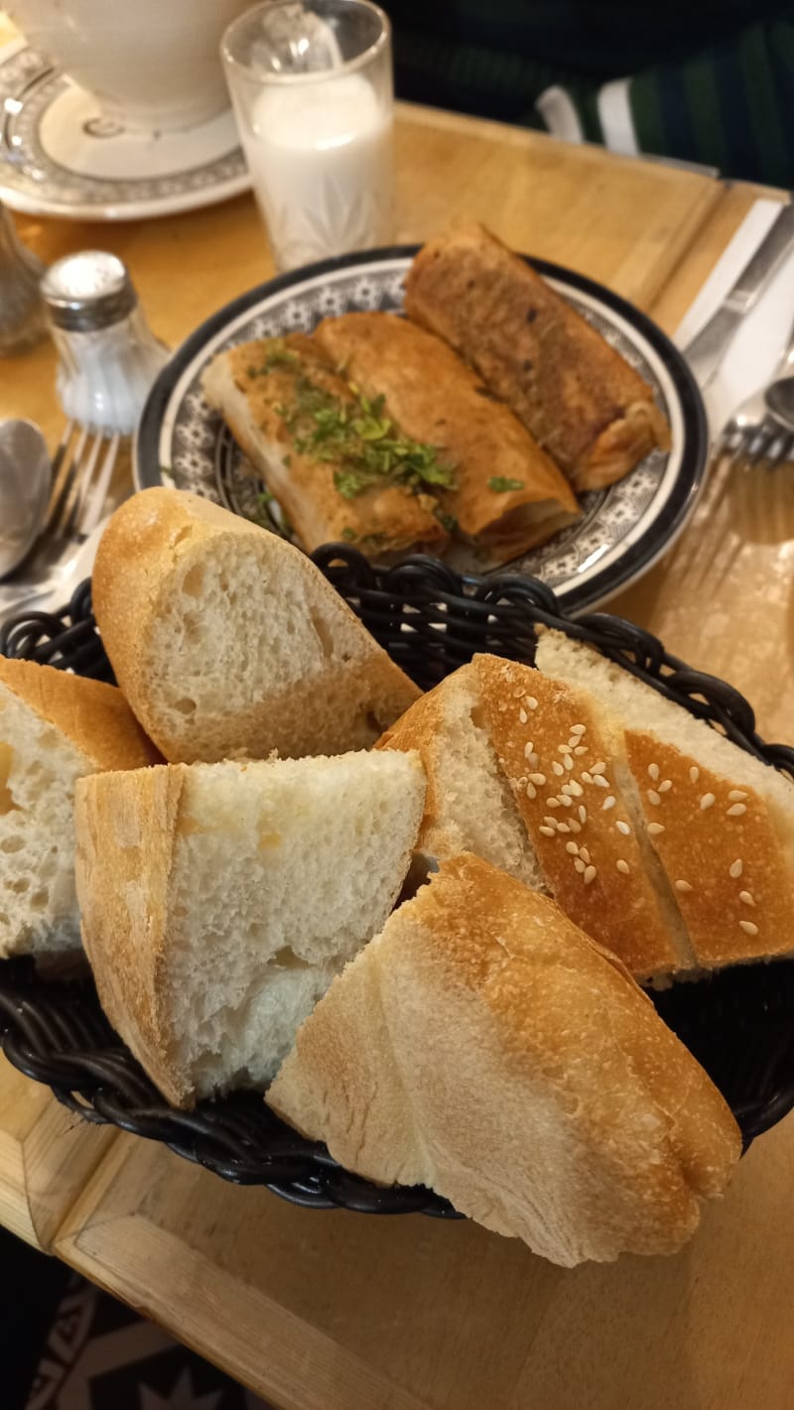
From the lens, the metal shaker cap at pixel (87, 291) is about 50cm away.
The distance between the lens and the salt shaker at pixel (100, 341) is 51cm.
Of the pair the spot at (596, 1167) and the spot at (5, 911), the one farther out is the spot at (5, 911).
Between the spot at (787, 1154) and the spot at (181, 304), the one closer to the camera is the spot at (787, 1154).
